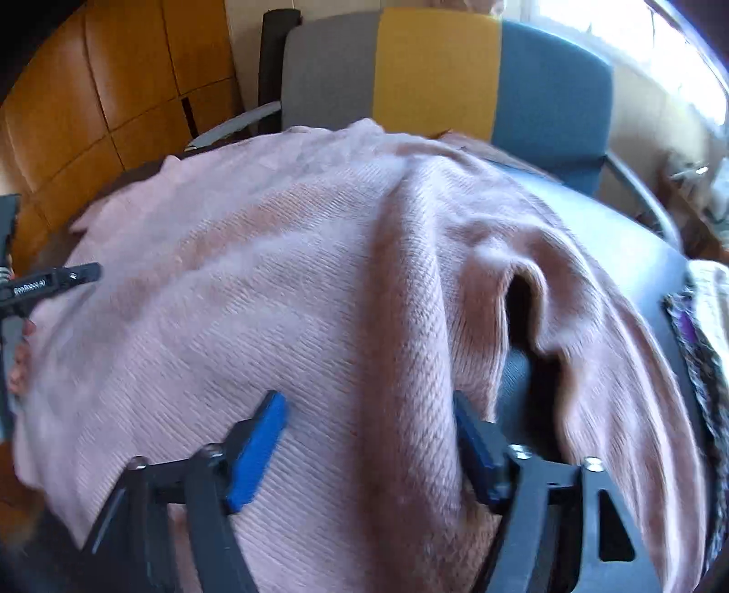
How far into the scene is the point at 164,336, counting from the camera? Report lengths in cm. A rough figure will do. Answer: 13 centimetres.
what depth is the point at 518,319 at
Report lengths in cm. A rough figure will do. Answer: 14 centimetres.
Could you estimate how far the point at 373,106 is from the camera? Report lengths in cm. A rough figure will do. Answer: 71 centimetres.
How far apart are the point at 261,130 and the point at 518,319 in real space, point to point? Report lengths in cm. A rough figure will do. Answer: 118 centimetres.
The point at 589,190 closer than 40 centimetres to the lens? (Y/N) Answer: N.
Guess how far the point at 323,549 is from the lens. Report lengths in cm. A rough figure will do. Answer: 8 centimetres.
